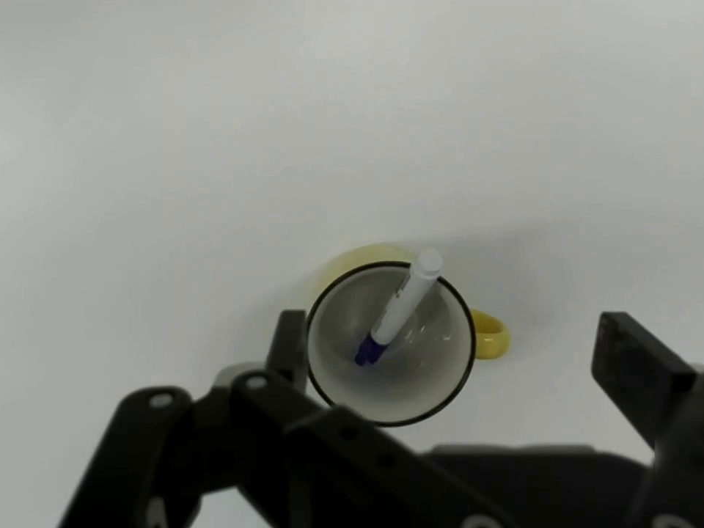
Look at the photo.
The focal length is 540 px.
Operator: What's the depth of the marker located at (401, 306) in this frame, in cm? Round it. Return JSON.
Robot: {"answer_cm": 30}
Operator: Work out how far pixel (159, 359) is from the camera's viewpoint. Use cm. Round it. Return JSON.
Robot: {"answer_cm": 38}
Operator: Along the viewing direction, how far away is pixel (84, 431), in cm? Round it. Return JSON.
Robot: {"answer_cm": 39}
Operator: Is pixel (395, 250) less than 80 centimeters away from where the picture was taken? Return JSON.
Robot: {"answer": true}
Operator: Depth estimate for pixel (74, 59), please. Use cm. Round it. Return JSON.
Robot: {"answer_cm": 33}
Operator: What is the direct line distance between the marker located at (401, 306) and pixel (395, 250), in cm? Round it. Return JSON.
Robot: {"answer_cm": 8}
